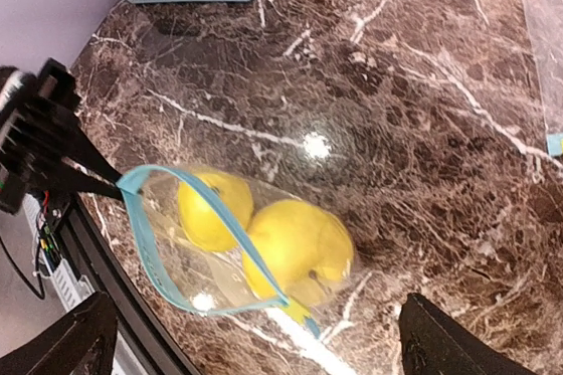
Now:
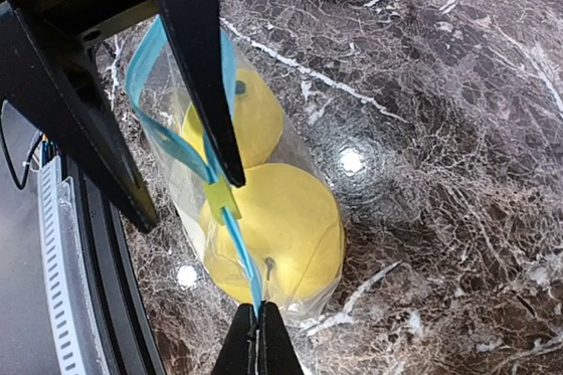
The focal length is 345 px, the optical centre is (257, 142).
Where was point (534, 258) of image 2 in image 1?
[477, 237]
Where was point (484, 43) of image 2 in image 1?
[395, 64]
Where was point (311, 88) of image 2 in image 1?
[261, 149]
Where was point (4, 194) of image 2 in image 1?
[26, 305]
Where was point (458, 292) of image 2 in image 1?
[424, 279]
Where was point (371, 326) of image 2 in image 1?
[368, 323]
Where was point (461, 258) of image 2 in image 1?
[419, 254]
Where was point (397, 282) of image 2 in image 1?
[376, 286]
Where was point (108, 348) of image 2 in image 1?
out of view
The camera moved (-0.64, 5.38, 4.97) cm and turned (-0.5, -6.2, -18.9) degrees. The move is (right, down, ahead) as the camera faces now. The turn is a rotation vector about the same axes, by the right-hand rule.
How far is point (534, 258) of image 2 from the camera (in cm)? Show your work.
In image 1: (477, 237)
Lens distortion: too large to triangulate
Depth by eye: about 14.7 cm
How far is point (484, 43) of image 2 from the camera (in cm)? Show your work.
In image 1: (395, 64)
Lens distortion: too large to triangulate
Depth by eye: about 22.3 cm
